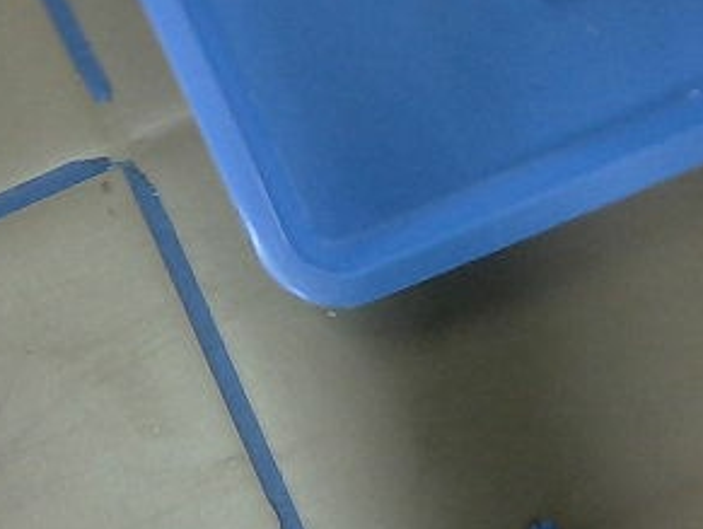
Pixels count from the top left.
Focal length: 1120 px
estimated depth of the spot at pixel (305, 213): 0.485 meters
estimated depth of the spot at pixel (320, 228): 0.488 meters
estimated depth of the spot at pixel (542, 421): 0.501 meters
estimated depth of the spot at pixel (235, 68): 0.477 meters
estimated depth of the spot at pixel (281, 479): 0.503 meters
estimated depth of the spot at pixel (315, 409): 0.499 meters
